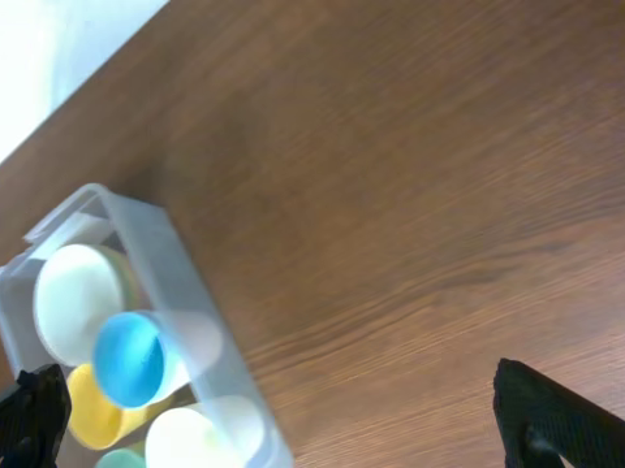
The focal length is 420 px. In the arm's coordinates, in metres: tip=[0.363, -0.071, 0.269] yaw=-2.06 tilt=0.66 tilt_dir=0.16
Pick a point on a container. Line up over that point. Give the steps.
Container: at (163, 271)
Spot straight below the gripper: (415, 300)
Gap right in the image ≈ -0.210 m
Gap up in the image ≈ 0.022 m
Image right, in the arm's axes = (cos(yaw), sin(yaw)) = (cos(-2.06), sin(-2.06)) = (-0.470, -0.883)
Image up, in the arm's axes = (-sin(yaw), cos(yaw)) = (0.883, -0.470)
Move = gap right × image right + gap up × image up = -0.210 × (-0.470, -0.883) + 0.022 × (0.883, -0.470) = (0.118, 0.175) m
New position = tip + move = (0.363, -0.071) + (0.118, 0.175) = (0.481, 0.104) m
Length of the move = √(0.118² + 0.175²) = 0.211 m
Lined up already (within 0.02 m)? 0.211 ≥ 0.02, so no
